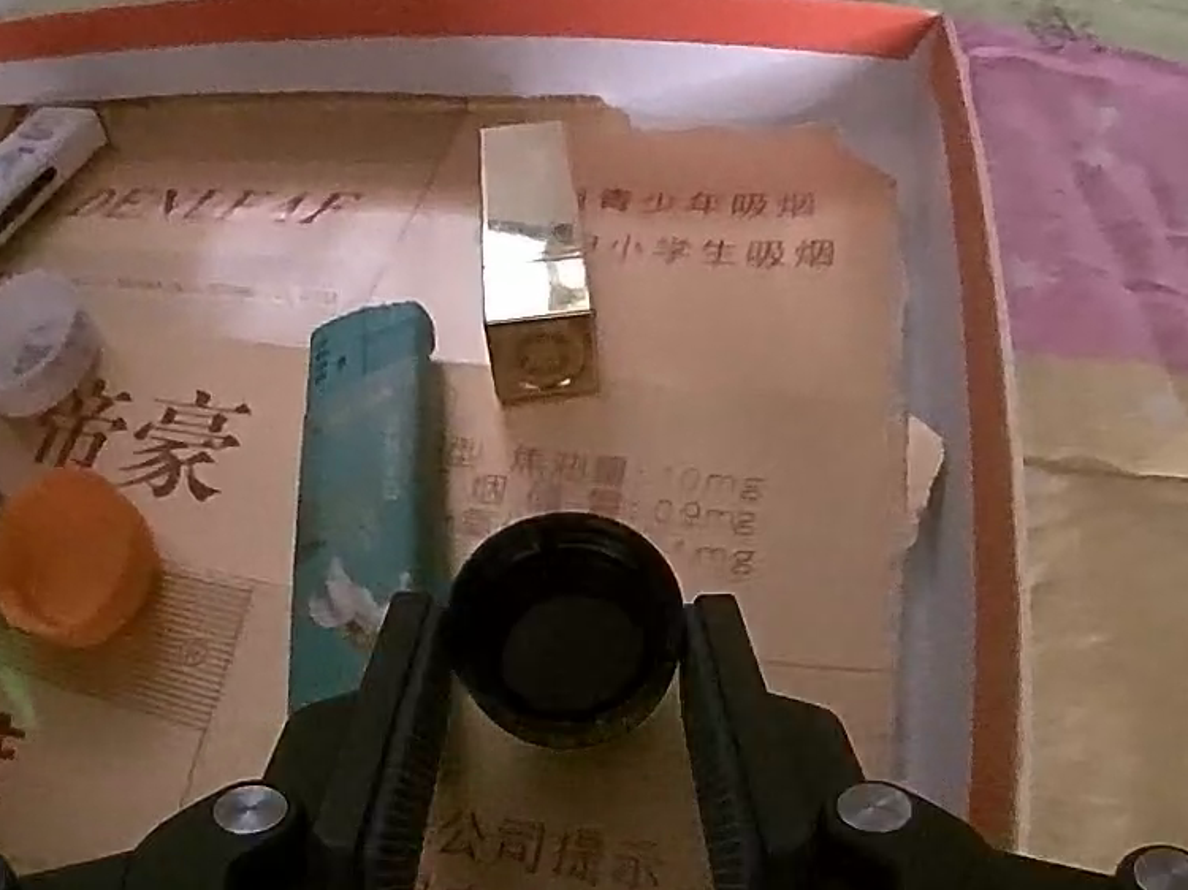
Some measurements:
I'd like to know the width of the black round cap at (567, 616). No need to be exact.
about 3cm

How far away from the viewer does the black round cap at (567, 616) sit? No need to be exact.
about 13cm

